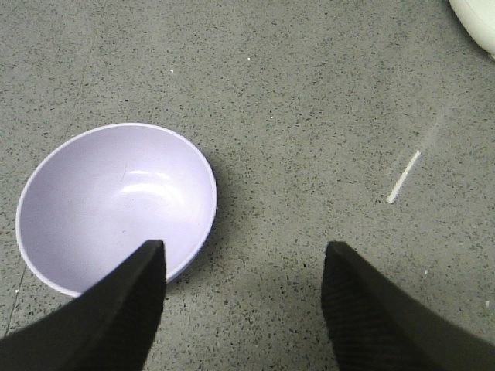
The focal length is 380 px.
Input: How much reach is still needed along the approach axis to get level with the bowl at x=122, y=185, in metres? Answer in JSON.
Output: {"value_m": 0.194}
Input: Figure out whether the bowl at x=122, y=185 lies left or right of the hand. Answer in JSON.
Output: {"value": "left"}
